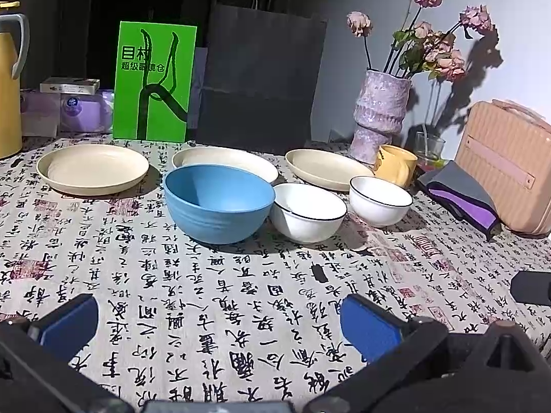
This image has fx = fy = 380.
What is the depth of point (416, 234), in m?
0.623
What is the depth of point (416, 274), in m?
0.509
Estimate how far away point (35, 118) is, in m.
0.805
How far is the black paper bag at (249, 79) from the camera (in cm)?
88.1
